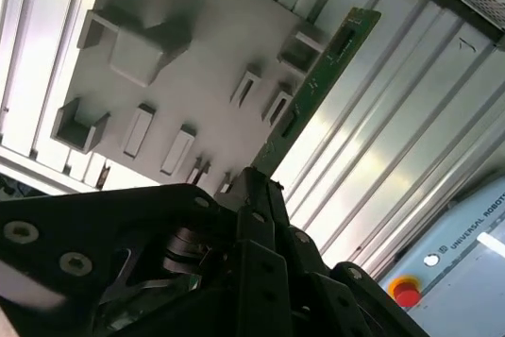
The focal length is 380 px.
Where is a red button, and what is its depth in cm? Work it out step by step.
Position in the image: (406, 292)
Edge pixels: (401, 283), (412, 306)
Size in pixels = √((412 - 401)² + (306 - 283)²) = 25 px
Physical size ≈ 3.0 cm
Depth = focal length · physical size / size in pixels = 380 · 3.0 / 25 = 45.6 cm
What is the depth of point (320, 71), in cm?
17.3
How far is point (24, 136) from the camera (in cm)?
41.2
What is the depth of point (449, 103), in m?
0.373
